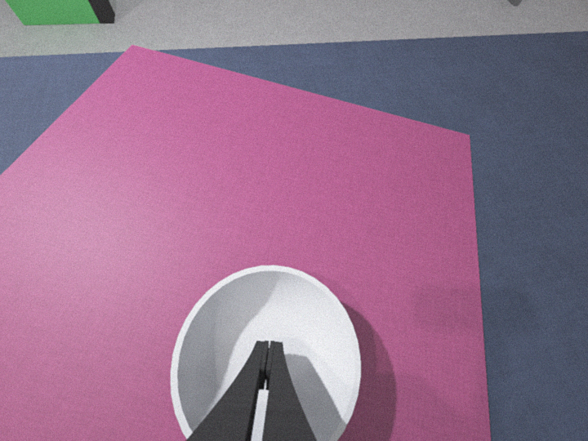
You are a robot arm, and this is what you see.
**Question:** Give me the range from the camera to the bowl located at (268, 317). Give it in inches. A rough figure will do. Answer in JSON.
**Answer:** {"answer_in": 6}

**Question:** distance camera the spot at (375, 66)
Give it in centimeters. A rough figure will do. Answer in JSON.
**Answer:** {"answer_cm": 29}

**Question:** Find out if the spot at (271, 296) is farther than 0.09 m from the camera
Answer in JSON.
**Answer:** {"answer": true}

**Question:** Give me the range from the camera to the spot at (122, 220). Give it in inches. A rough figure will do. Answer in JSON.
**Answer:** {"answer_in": 7}

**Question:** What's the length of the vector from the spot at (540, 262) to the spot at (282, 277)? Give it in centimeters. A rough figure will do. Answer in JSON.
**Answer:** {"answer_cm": 21}

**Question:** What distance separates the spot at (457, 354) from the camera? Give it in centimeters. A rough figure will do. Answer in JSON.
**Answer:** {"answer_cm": 16}

